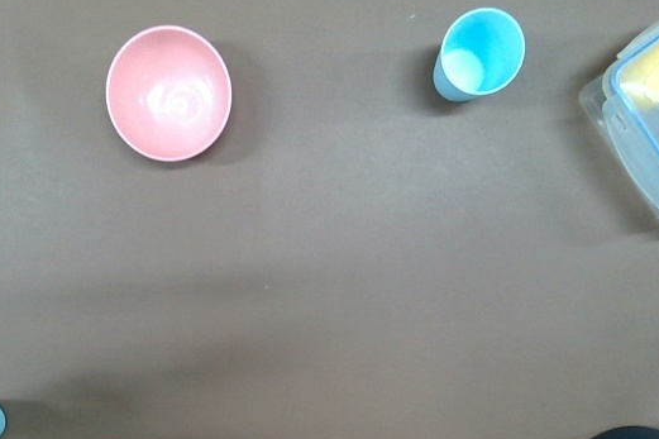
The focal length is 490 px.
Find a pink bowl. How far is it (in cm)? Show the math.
Location: (170, 90)
Edges: (168, 25), (168, 161)
Size in the image = 161 − 25 = 136 px
True size ≈ 13.7 cm
Distance from the camera = focal length × true size / size in the image = 490 × 13.7 / 136 = 49.4 cm
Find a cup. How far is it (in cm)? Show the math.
Location: (481, 55)
Edges: (441, 44), (518, 69)
Size in the image = √((518 − 441)² + (69 − 44)²) = 81 px
True size ≈ 8.3 cm
Distance from the camera = focal length × true size / size in the image = 490 × 8.3 / 81 = 50.2 cm
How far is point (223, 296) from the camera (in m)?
0.593
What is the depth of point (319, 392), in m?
0.603
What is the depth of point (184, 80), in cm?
54.0
